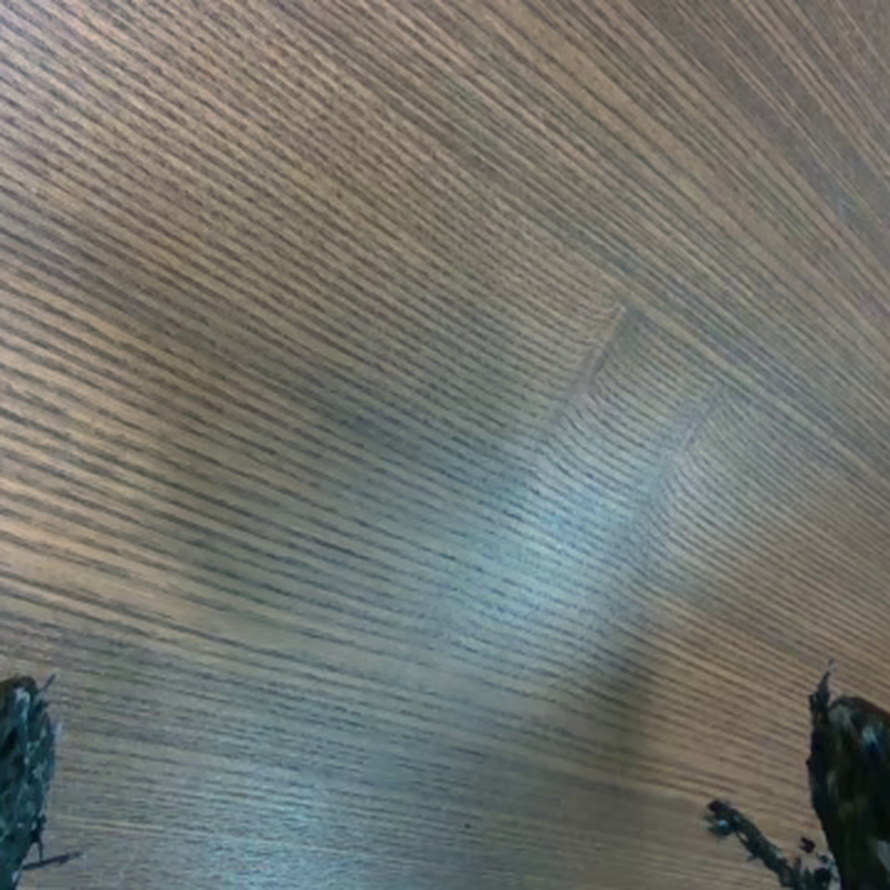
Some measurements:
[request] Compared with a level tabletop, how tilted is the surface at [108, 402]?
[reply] ~0 deg
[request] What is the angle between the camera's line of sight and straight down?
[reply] ~33 deg
